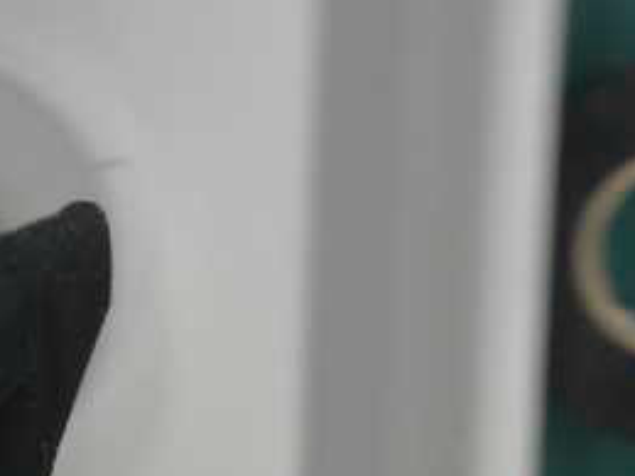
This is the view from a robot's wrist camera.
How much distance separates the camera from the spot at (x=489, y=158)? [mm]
Looks like 260 millimeters.

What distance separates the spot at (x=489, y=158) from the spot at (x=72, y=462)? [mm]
Around 103 millimeters, point to point.

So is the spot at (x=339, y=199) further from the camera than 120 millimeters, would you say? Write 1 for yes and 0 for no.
1

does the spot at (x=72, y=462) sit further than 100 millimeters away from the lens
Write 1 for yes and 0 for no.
1

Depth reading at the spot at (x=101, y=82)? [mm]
Depth: 292 millimeters.

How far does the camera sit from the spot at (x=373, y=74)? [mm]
289 millimeters or so.

